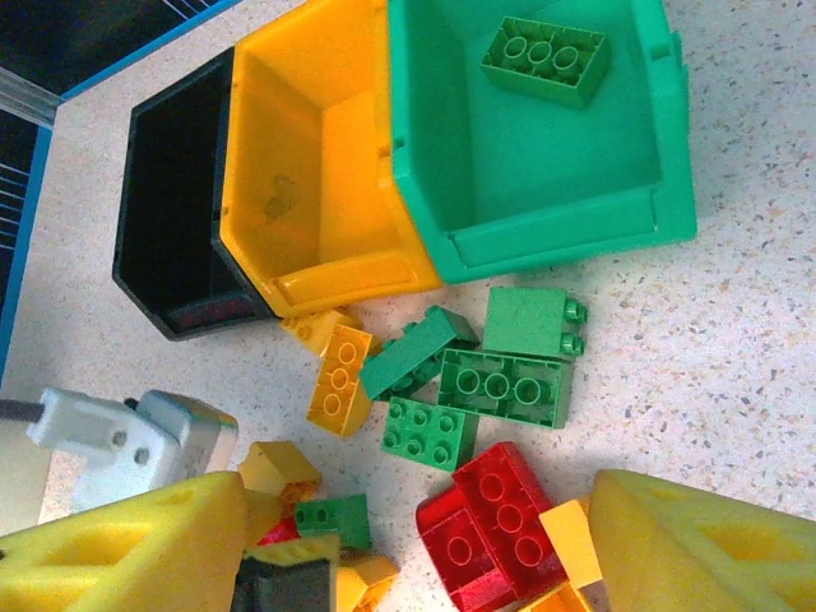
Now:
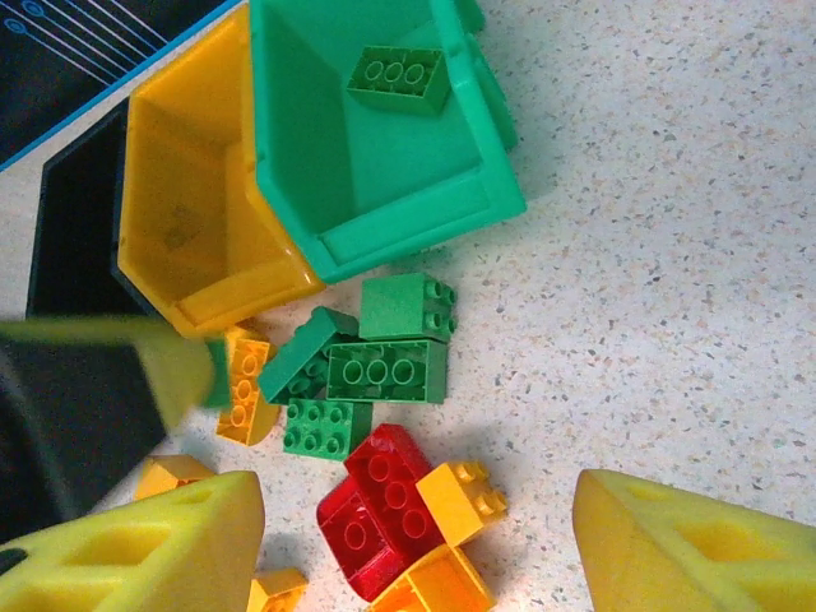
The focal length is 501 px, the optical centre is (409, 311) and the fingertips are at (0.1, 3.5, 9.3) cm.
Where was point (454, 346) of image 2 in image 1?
[580, 367]
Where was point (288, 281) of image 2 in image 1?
[403, 274]
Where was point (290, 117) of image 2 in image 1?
[426, 97]
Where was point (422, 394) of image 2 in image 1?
[549, 419]
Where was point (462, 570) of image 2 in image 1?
[575, 604]
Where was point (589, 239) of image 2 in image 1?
[757, 275]
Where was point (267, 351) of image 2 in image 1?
[368, 342]
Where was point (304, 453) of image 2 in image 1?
[406, 456]
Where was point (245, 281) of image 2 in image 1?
[354, 267]
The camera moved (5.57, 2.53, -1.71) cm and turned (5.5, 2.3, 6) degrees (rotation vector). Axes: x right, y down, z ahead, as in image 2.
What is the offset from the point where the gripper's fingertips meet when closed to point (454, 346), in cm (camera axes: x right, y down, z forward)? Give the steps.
Same point in image 1: (580, 367)
Lens distortion: small
With the camera's turn undone = (580, 367) rotated by (-5.5, -2.3, -6) degrees = (567, 398)
Shift in x = 567 - 454 = 113 px
Pixels from centre = 567 - 409 = 158 px
Depth = (focal length · move right - pixels from centre · move ahead) / shift = (501 · 5.57 - 158 · (-1.71)) / 113 = (2790.57 - (-270.18)) / 113 = 3060.75 / 113 = 27.1 cm
Right of the camera = (x - centre x) · depth / focal length = (454 - 409) · 27.1 / 501 = 2.4 cm
Down from the camera = (y - centre y) · depth / focal length = (346 - 311) · 27.1 / 501 = 1.9 cm
Offset = (right, down, depth) - fingertips = (2.4, 1.9, 27.1) - (0.1, 3.5, 9.3) = (2.3, -1.6, 17.8) cm
If I closed now, would that point be between the fingertips? no
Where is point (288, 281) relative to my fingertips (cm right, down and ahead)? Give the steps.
Same point in image 1: (403, 274)
Lens distortion: small
With the camera's turn undone = (403, 274) rotated by (-5.5, -2.3, -6) degrees = (382, 324)
Shift in x = 382 - 288 = 94 px
Pixels from centre = 382 - 409 = -27 px
Depth = (focal length · move right - pixels from centre · move ahead) / shift = (501 · 5.57 - (-27) · (-1.71)) / 94 = (2790.57 - 46.17) / 94 = 2744.4 / 94 = 29.2 cm
Right of the camera = (x - centre x) · depth / focal length = (288 - 409) · 29.2 / 501 = -7.1 cm
Down from the camera = (y - centre y) · depth / focal length = (281 - 311) · 29.2 / 501 = -1.7 cm
Offset = (right, down, depth) - fingertips = (-7.1, -1.7, 29.2) - (0.1, 3.5, 9.3) = (-7.2, -5.2, 19.9) cm
If I closed now, would that point be between the fingertips? no
